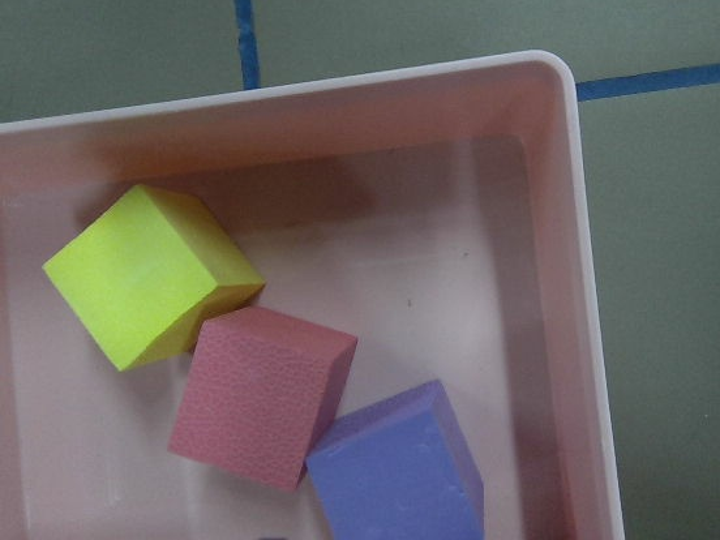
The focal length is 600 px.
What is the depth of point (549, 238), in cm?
28.1
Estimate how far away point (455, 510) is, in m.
0.260
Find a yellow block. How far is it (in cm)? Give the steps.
Location: (154, 269)
Edges: (86, 328), (217, 223)
Size in the image = √((217 - 86)² + (328 - 223)²) = 168 px
Physical size ≈ 8.2 cm
Depth = focal length × physical size / size in the image = 600 × 8.2 / 168 = 29.3 cm
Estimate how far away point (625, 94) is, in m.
0.321
